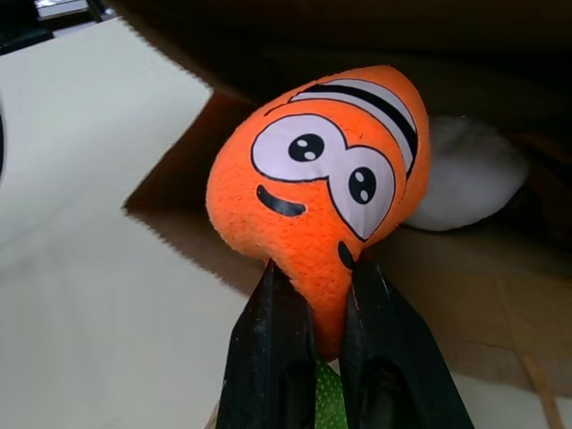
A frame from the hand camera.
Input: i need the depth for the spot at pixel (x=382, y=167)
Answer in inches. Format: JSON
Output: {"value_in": 3.3}
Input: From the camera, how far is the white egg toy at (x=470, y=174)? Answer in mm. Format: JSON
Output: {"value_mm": 175}
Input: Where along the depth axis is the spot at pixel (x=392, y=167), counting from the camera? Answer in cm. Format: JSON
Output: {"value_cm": 8.8}
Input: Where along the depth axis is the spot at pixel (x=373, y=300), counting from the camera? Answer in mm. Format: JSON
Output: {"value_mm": 65}
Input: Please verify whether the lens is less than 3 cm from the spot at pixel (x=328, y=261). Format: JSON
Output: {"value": false}
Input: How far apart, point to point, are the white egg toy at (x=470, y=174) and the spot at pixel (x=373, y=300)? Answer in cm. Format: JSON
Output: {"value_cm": 14.0}
